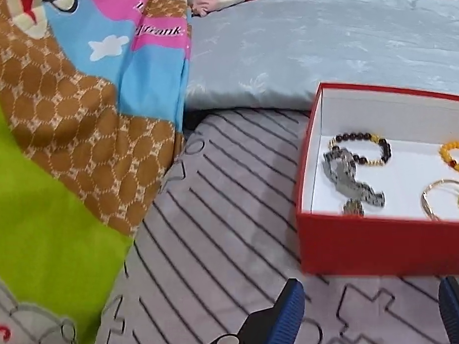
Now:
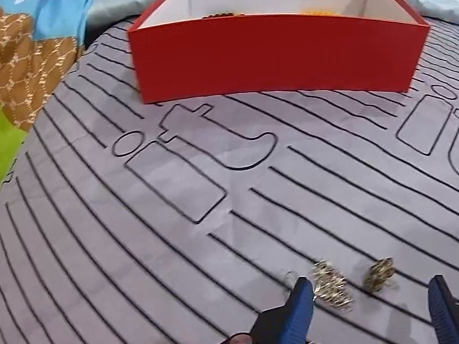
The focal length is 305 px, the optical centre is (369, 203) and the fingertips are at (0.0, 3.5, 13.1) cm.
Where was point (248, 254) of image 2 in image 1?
out of view
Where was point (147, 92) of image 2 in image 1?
[308, 263]
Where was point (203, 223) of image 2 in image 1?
out of view
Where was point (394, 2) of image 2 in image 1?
out of view
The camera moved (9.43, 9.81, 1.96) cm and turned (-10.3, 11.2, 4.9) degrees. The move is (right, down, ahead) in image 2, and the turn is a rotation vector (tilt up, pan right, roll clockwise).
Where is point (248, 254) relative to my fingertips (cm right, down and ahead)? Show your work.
Same point in image 1: out of view, so can't triangulate
Estimated depth: about 14.3 cm
Right of the camera: about -6.1 cm
Down from the camera: about 2.6 cm
From the fingertips = (right, down, depth) - fingertips = (-6.1, 2.6, 14.3) - (0.0, 3.5, 13.1) = (-6.1, -0.9, 1.2) cm
Would closing now pinch that exact spot? no
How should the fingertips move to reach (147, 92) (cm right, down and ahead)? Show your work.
Same point in image 1: (308, 263)
Lens distortion: too large to triangulate
Estimated depth: about 17.7 cm
Right of the camera: about -17.1 cm
Down from the camera: about -8.5 cm
From the fingertips = (right, down, depth) - fingertips = (-17.1, -8.5, 17.7) - (0.0, 3.5, 13.1) = (-17.1, -12.0, 4.6) cm
Would closing now pinch that exact spot? no
